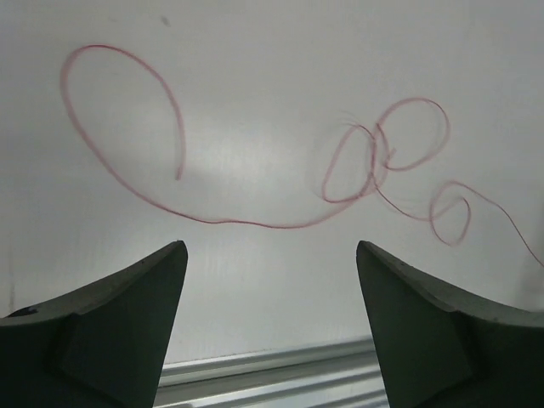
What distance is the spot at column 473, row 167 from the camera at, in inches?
15.2 inches
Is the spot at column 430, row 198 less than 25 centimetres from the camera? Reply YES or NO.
NO
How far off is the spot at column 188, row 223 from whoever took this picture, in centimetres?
26.5 centimetres
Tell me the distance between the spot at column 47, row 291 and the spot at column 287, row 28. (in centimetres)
26.7 centimetres
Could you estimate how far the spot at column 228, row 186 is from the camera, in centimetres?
27.2 centimetres
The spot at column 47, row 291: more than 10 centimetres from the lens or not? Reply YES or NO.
YES
